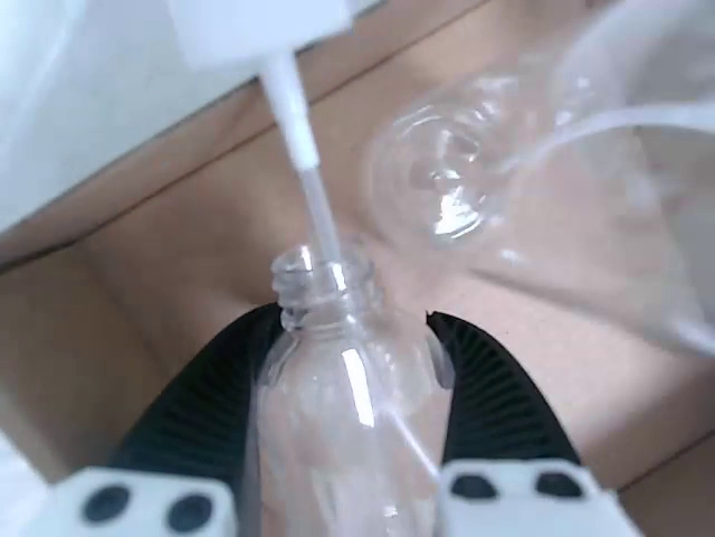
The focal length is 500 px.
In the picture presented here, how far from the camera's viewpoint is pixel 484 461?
85 millimetres

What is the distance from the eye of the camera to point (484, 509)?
0.244 ft

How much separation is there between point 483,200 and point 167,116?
89 millimetres

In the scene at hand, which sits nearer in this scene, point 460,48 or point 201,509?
point 201,509

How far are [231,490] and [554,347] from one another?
0.371 ft

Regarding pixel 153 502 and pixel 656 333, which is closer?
pixel 153 502

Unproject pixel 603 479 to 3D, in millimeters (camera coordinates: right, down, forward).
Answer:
(79, 70, 168)

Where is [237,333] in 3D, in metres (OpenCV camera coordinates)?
(-0.030, 0.015, 0.117)

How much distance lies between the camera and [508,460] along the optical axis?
0.085m

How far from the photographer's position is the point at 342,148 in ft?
0.474

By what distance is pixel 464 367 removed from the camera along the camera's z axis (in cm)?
10.9

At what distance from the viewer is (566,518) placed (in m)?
0.073

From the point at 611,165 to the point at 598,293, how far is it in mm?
40

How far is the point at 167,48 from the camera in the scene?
0.122 meters

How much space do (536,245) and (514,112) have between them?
4.0 cm

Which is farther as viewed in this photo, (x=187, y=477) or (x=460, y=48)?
(x=460, y=48)

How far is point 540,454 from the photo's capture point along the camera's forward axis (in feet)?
0.284

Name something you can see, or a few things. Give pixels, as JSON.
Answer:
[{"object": "open-necked bottle", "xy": [324, 379]}]
